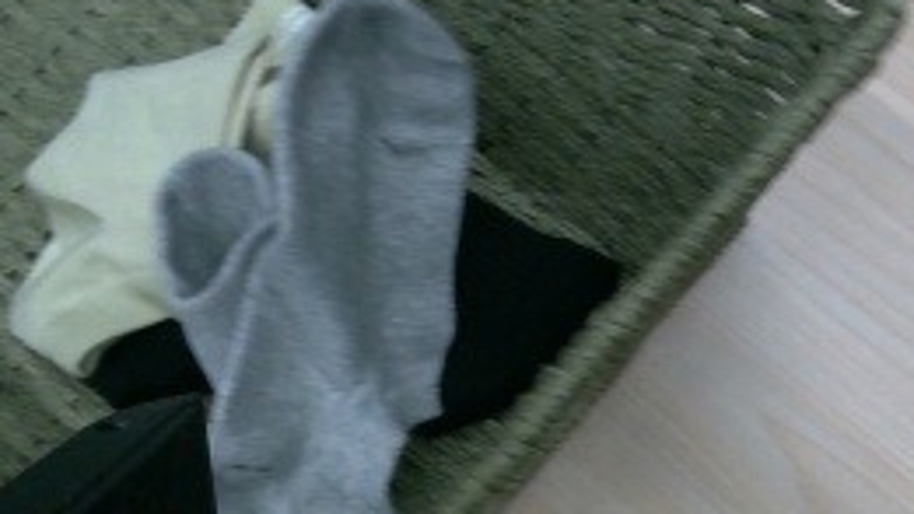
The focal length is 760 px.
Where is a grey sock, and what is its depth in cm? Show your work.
Location: (309, 260)
Edges: (168, 246), (450, 275)
Size in the image = sqrt((450 - 168)**2 + (275 - 246)**2) = 283 px
True size ~ 7.9 cm
Depth = focal length * true size / size in the image = 760 * 7.9 / 283 = 21.2 cm
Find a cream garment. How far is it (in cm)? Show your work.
Location: (180, 106)
Edges: (36, 352), (210, 49)
Size in the image = sqrt((210 - 36)**2 + (352 - 49)**2) = 349 px
True size ~ 11.0 cm
Depth = focal length * true size / size in the image = 760 * 11.0 / 349 = 24.0 cm
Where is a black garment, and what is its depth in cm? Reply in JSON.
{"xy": [537, 277], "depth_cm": 23.0}
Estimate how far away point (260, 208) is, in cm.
20.7
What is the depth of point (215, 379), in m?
0.208
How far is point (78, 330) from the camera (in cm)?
23.5
